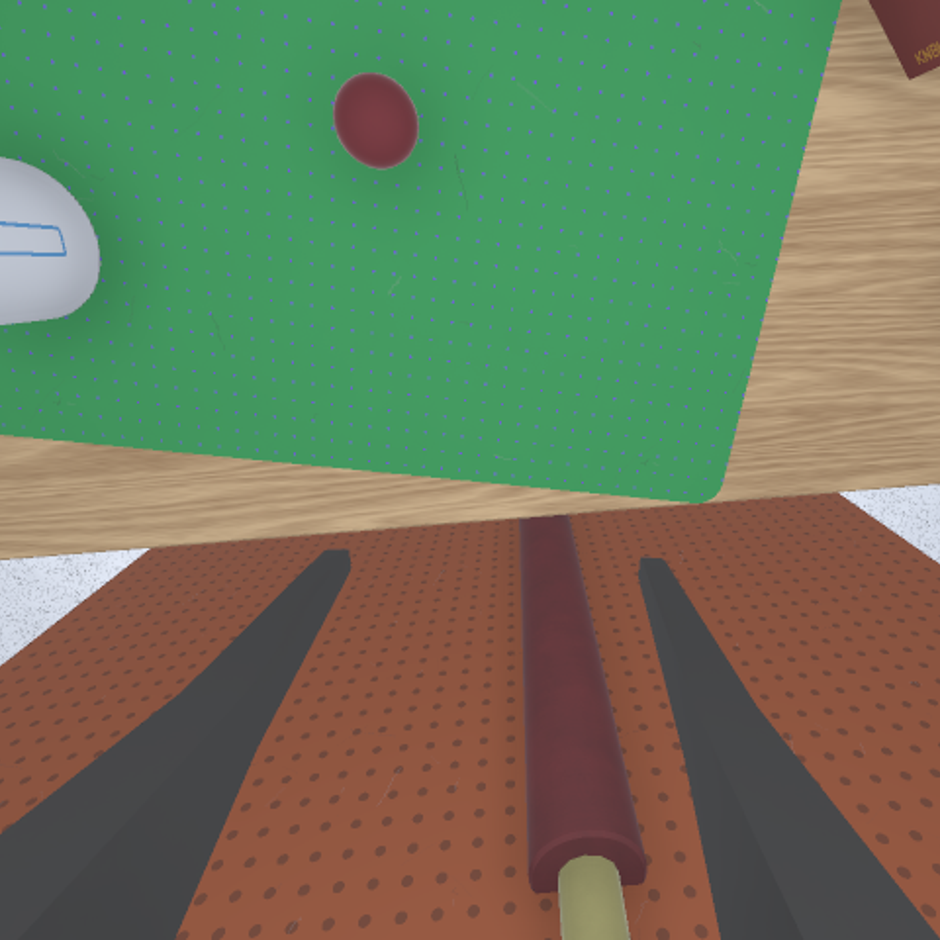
Before approaching the ball at pixel (375,120), how far must I move horizontally and vertically to be lined up? -> Left by 2.3 inches; up by 4.9 inches
Is pixel (439,917) within a radius of 7.3 inches around the gripper fingertips? Return a boolean. -> False
Based on this wrist cam shot, is pixel (259,69) left of where the TCP is now? Return a boolean. -> True
For pixel (874,85), what's the left/right correction for the gripper? -> Right by 6.8 inches
wrist camera: gripper needs up or down to point at pixel (259,69)? -> Up
What's the range from the camera to the ball at pixel (375,120)? -> About 9.5 inches
